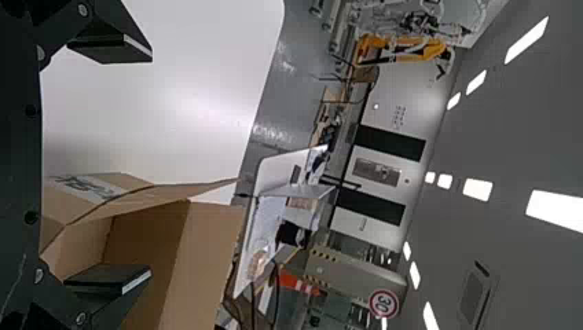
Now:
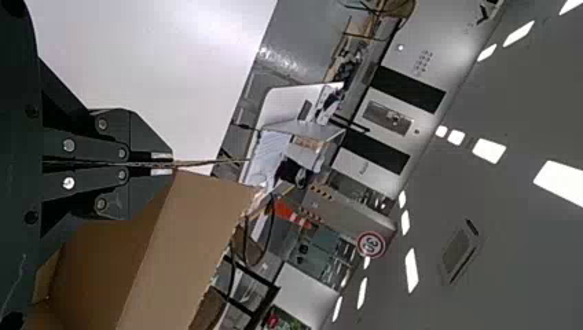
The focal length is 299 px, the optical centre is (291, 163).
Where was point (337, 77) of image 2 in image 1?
[321, 141]
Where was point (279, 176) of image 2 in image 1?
[280, 240]
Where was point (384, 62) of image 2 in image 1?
[363, 121]
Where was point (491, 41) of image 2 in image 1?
[455, 91]
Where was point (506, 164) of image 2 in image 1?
[497, 200]
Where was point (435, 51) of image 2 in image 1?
[407, 106]
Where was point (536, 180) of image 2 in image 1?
[528, 211]
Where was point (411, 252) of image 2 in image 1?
[428, 306]
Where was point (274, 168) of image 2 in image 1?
[274, 232]
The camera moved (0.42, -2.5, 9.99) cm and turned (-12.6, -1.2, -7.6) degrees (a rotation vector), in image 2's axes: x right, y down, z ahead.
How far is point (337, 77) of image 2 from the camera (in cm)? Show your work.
In image 1: (321, 141)
Lens distortion: small
Corrected for the turn = (321, 141) rotated by (12.6, 1.2, 7.6) degrees = (336, 78)
Shift in x = 336 - 337 = -1 px, too small to triangulate
Estimated depth ≈ 482.5 cm
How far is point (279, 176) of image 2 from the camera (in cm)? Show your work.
In image 1: (280, 240)
Lens distortion: small
Corrected for the turn = (280, 240) rotated by (12.6, 1.2, 7.6) degrees = (281, 171)
Shift in y = 171 - 176 = -5 px, too small to triangulate
Estimated depth ≈ 157.5 cm
